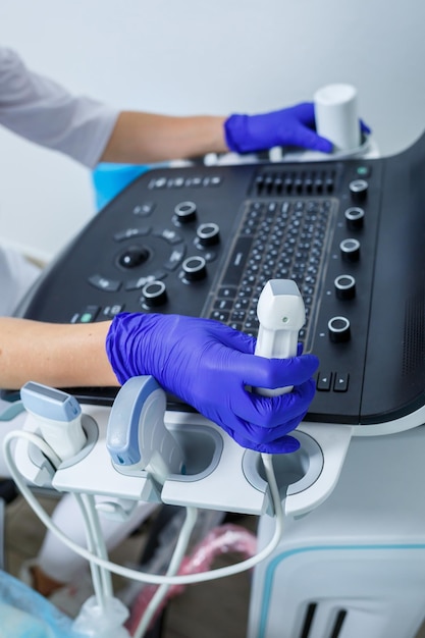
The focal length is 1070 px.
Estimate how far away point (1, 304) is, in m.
1.403
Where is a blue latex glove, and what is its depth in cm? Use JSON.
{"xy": [216, 374], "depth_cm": 91.6}
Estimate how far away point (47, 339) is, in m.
1.055
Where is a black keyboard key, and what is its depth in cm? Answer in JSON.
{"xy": [237, 262], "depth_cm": 111.2}
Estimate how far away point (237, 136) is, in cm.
134.0
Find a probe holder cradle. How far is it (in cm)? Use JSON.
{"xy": [199, 473], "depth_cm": 94.3}
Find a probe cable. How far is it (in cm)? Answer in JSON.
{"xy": [131, 571], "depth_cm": 96.9}
